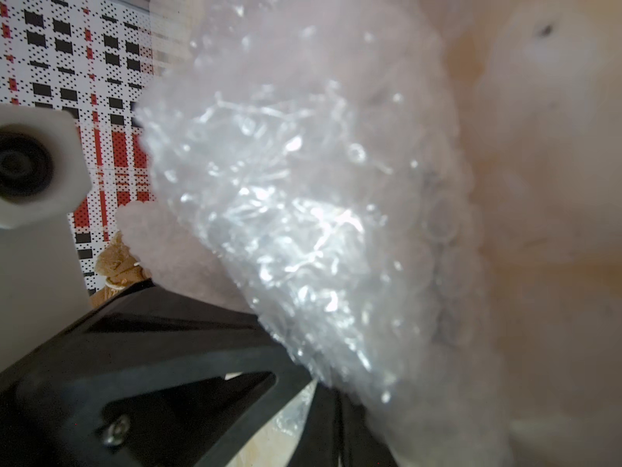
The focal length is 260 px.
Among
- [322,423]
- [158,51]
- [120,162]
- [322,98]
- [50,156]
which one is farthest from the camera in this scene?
[120,162]

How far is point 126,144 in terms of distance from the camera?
61.0 centimetres

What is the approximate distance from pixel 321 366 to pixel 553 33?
90 millimetres

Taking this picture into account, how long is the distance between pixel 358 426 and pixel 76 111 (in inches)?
28.97

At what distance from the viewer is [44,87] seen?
1.753 feet

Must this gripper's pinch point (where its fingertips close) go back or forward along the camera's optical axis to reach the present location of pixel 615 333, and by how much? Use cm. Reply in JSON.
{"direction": "back", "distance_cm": 4.8}

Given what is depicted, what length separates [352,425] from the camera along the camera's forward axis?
6.4 centimetres

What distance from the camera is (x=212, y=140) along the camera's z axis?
0.06 metres

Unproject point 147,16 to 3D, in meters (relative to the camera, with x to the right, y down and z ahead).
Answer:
(-0.350, -0.439, 0.598)

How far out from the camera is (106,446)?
0.278ft

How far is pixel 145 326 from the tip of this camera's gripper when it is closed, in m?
0.07

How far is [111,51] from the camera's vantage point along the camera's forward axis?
57.6 centimetres

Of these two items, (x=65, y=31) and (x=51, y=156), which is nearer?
(x=51, y=156)

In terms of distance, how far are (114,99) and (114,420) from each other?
69.0cm

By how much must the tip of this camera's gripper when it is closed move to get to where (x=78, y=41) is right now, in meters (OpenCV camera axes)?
(-0.457, -0.397, 0.454)

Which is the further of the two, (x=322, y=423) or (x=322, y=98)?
(x=322, y=423)

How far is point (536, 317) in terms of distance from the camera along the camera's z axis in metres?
0.06

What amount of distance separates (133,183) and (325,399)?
0.69m

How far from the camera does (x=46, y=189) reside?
0.10m

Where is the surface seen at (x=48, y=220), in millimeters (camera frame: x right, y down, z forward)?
(-94, -4, 104)

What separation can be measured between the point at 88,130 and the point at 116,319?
0.64m

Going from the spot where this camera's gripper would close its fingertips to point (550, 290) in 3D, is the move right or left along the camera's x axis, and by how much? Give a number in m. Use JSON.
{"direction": "right", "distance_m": 0.045}

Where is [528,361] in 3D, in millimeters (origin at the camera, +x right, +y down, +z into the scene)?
(54, 30, 60)

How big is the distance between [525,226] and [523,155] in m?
0.02

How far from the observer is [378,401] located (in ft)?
0.21

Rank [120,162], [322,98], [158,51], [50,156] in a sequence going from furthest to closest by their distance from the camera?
[120,162] → [158,51] → [50,156] → [322,98]

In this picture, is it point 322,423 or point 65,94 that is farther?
point 65,94
